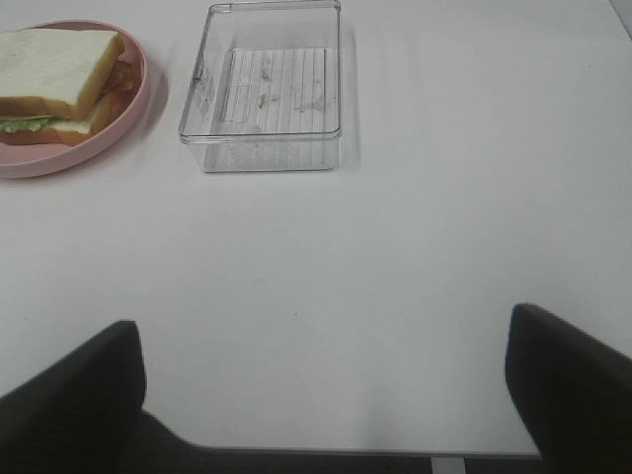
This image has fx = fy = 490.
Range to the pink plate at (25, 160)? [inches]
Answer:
It's about 17.6 inches away.
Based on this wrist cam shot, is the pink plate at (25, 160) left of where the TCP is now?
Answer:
yep
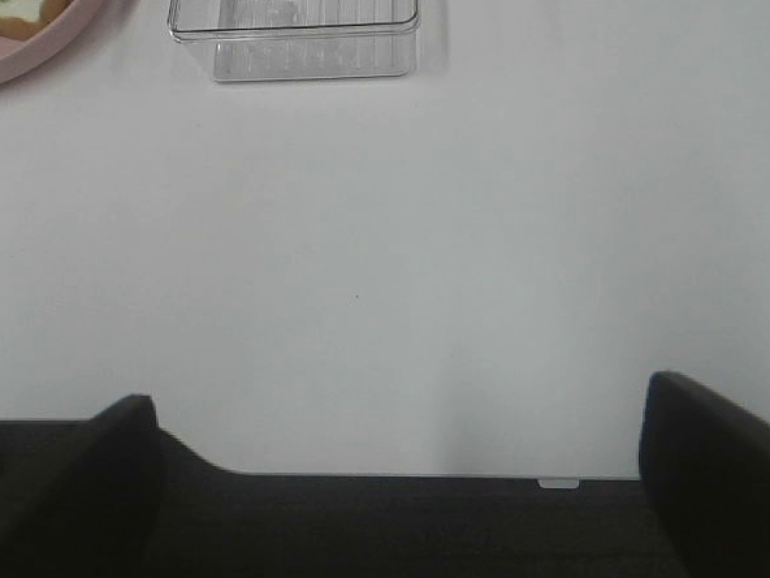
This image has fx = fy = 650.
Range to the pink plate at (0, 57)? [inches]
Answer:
It's about 14.5 inches away.
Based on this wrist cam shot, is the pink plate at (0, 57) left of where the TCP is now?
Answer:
yep
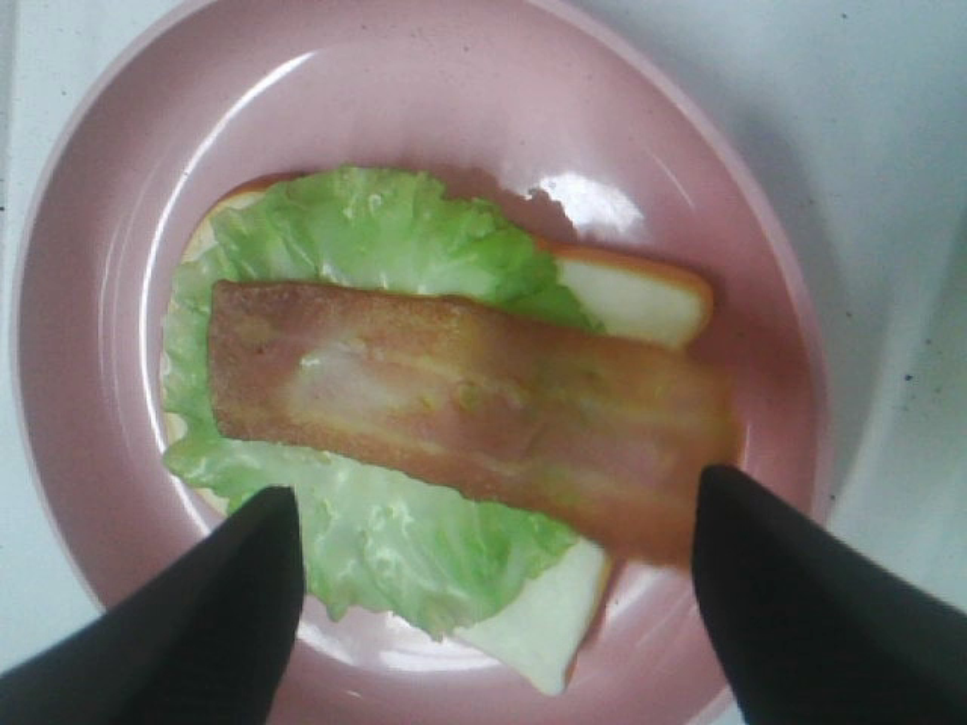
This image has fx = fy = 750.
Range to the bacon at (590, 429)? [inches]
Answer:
It's about 6.4 inches away.
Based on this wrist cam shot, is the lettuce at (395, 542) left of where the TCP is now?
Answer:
yep
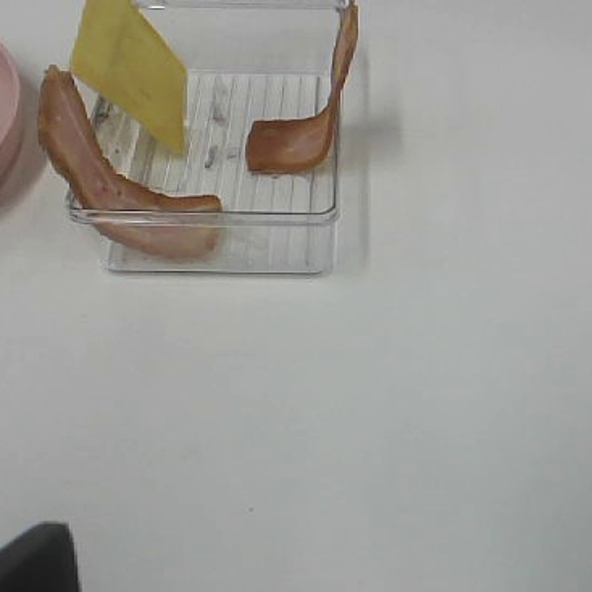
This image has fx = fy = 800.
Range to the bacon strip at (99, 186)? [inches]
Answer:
It's about 15.7 inches away.
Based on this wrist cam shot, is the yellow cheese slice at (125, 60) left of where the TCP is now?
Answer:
yep
